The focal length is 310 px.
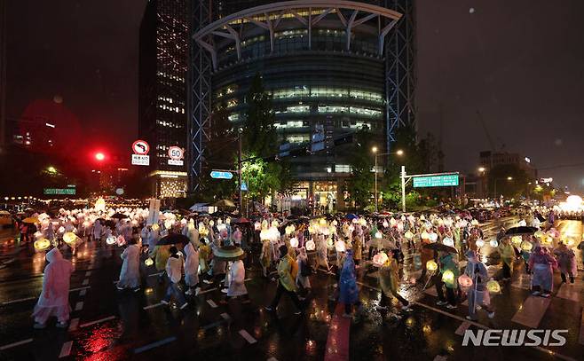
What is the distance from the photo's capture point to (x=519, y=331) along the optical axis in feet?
23.1

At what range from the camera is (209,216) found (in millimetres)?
20469

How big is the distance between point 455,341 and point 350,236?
9.20 metres

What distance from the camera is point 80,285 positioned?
10906mm

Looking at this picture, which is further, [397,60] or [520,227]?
[397,60]

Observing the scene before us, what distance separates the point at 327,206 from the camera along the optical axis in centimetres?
4812

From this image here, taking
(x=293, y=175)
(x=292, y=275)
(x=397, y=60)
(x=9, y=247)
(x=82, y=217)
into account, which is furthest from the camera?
(x=397, y=60)

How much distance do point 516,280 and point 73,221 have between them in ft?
81.2

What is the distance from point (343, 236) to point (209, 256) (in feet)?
23.0

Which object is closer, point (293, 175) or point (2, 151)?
point (2, 151)

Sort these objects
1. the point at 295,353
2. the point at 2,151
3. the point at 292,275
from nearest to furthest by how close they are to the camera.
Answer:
the point at 295,353 < the point at 292,275 < the point at 2,151

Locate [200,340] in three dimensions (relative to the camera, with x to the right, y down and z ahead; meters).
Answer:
(-1.98, 3.44, 6.75)

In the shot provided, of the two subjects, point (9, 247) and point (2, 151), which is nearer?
point (9, 247)

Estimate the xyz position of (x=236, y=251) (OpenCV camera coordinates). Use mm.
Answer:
(-1509, 1931, 8539)

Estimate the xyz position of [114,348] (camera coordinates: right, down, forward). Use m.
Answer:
(-3.64, 3.43, 6.42)

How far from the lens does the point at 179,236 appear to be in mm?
9375

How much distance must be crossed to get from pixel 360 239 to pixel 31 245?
1980cm

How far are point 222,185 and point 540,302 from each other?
2588cm

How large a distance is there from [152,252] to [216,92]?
192 feet

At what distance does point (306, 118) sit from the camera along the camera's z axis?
54938mm

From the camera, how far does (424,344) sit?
21.3 feet

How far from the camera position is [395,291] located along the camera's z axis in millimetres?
8141

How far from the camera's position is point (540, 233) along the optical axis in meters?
12.5
